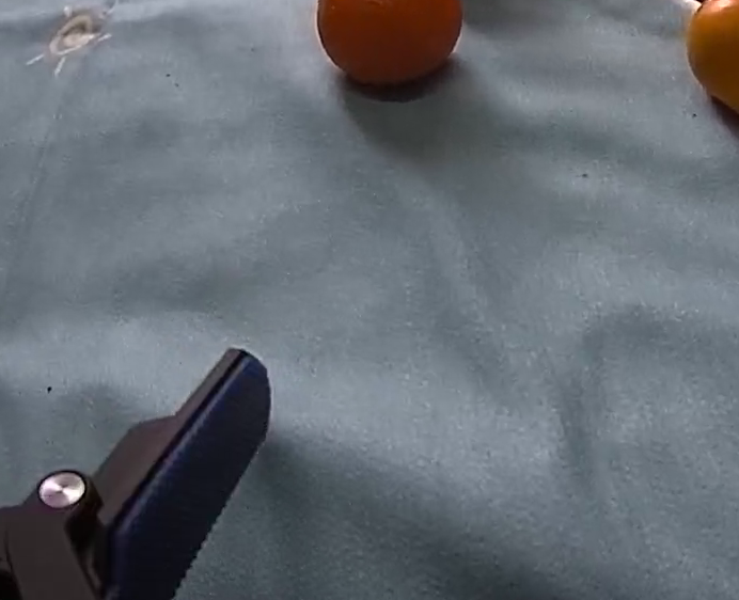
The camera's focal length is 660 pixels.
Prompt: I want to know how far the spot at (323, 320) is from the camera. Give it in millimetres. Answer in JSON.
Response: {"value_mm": 155}

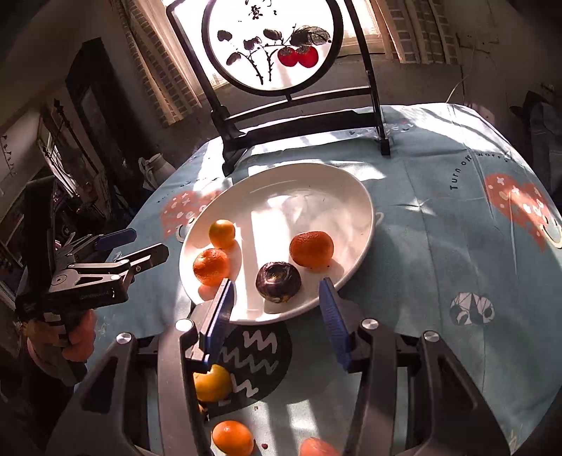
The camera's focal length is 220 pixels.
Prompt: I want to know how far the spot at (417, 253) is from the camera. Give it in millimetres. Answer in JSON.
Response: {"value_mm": 192}

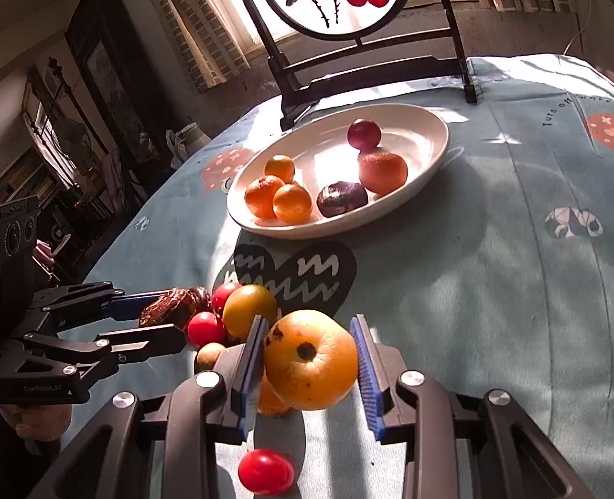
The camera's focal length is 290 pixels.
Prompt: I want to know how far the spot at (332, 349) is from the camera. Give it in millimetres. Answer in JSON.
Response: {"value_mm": 97}

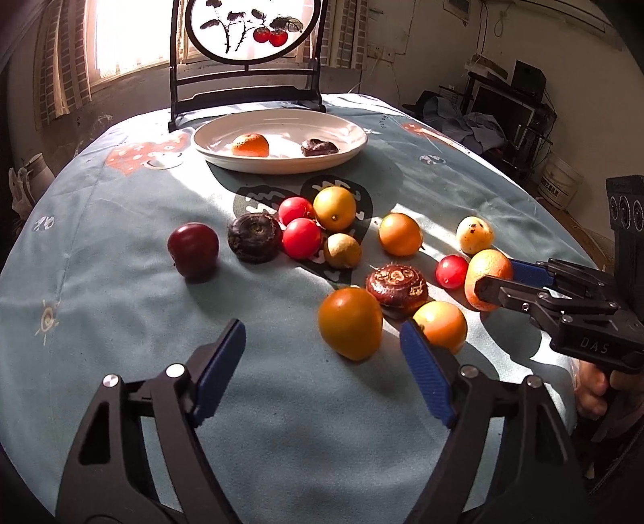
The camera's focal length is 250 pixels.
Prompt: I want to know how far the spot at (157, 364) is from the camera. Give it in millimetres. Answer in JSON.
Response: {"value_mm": 117}

